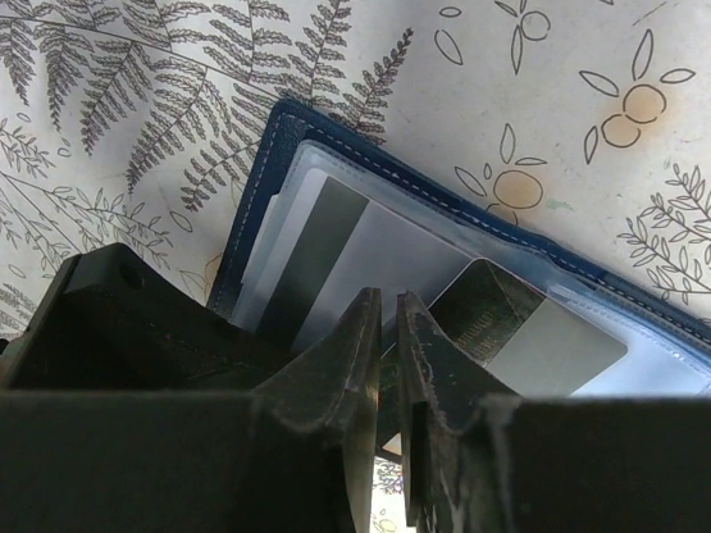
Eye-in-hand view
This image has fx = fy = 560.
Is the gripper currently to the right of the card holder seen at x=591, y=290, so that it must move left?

No

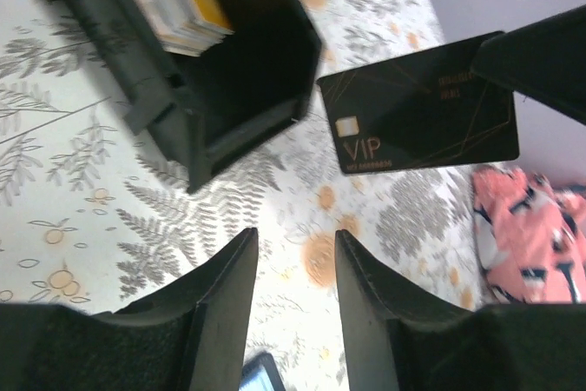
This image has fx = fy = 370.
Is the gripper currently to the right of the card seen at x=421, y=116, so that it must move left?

No

